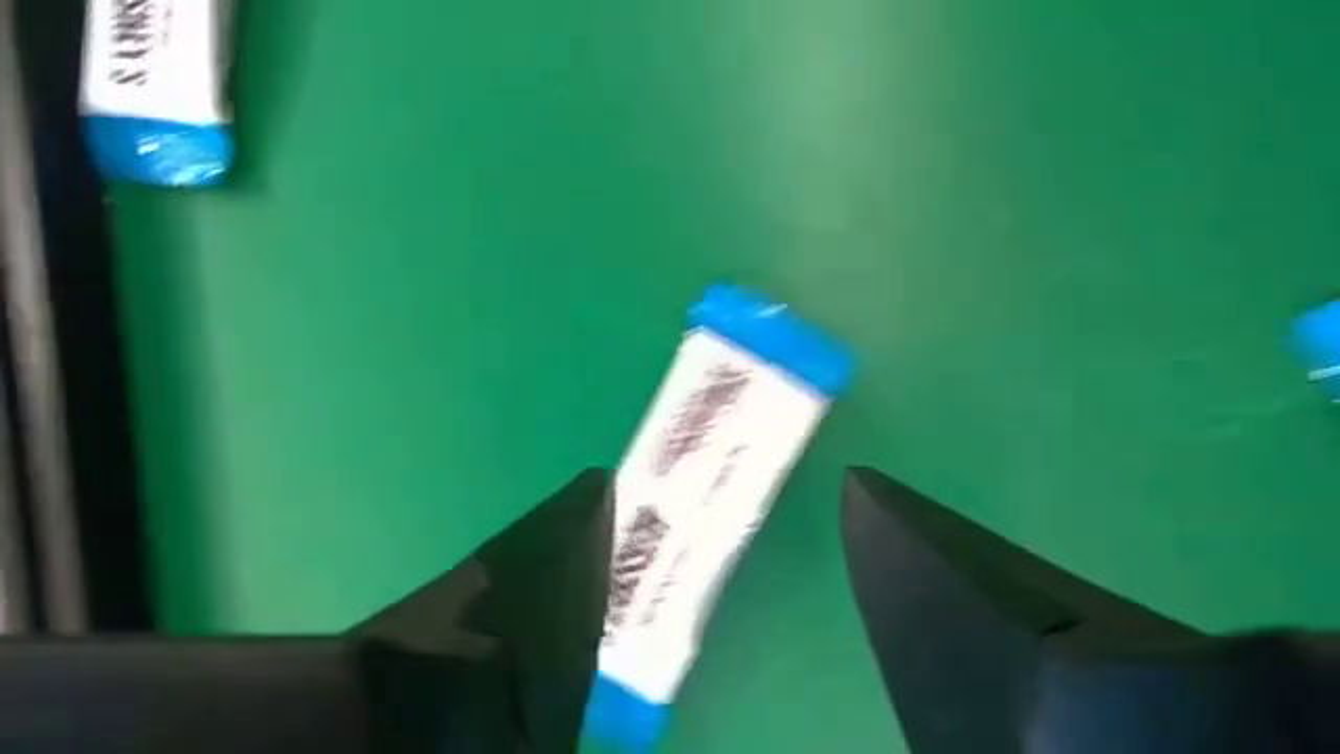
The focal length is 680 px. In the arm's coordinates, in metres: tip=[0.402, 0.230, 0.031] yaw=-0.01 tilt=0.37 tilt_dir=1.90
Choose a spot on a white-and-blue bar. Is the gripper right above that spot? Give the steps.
White-and-blue bar: pixel (702, 472)
Where the gripper would land: (743, 477)
Error right in the image ≈ -0.008 m
Error up in the image ≈ 0.001 m
Image right, in the arm's axes = (cos(yaw), sin(yaw)) = (cos(-0.01), sin(-0.01)) = (1.000, -0.010)
Image up, in the arm's axes = (-sin(yaw), cos(yaw)) = (0.010, 1.000)
Move = error right × image right + error up × image up = -0.008 × (1.000, -0.010) + 0.001 × (0.010, 1.000) = (-0.008, 0.001) m
New position = tip + move = (0.402, 0.230) + (-0.008, 0.001) = (0.394, 0.231) m
Distance to move = √((-0.008)² + 0.001²) = 0.008 m
Lined up (within 0.02 m)? 0.008 < 0.02, so yes
